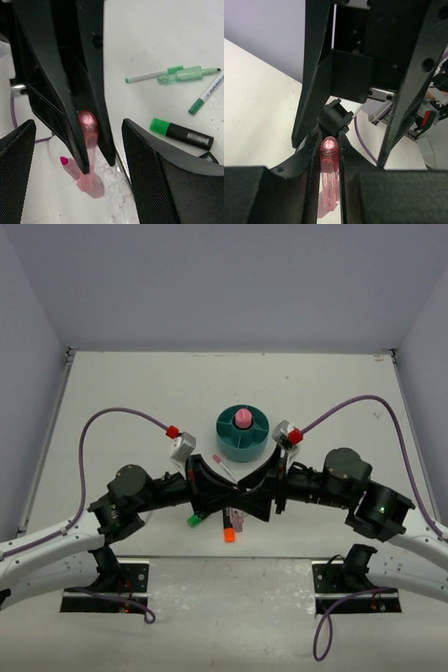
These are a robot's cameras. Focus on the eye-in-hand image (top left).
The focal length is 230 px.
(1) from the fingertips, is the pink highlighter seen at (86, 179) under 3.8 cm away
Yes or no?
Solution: no
